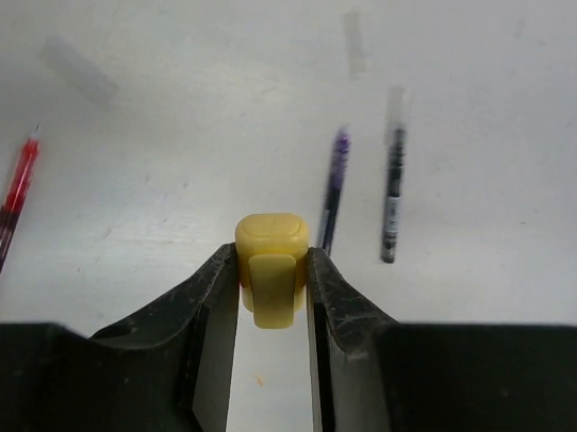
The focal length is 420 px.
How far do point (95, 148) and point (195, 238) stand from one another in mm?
84

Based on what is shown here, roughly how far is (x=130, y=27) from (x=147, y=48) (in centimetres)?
1.4

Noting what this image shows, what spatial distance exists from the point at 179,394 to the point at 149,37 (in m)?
0.224

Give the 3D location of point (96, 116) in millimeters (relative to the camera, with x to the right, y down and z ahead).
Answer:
(-109, -57, 236)

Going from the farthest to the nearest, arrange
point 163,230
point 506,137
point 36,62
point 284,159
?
point 506,137, point 284,159, point 163,230, point 36,62

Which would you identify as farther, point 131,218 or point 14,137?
point 131,218

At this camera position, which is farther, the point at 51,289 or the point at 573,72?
the point at 573,72

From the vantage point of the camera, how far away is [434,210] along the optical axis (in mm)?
368

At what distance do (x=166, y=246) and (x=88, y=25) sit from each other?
13.6 cm

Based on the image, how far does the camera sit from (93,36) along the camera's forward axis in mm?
225

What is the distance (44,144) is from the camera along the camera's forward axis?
0.750ft

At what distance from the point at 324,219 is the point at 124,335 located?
0.254 m

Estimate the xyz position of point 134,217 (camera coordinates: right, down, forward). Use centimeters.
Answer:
(-9.6, 0.1, 26.0)

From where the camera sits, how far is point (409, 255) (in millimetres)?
369

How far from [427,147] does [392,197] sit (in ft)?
0.176

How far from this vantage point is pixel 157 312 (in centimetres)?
8.8

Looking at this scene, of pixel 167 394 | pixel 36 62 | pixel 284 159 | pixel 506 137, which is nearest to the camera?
pixel 167 394

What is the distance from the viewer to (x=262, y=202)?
0.294 meters

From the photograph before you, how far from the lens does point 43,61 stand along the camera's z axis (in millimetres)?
218

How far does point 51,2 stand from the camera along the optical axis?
21.3 centimetres

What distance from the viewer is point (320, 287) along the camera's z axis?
10.2 cm

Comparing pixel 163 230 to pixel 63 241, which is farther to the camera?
pixel 163 230

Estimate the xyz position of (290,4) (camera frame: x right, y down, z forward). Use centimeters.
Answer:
(0.1, -13.6, 26.5)
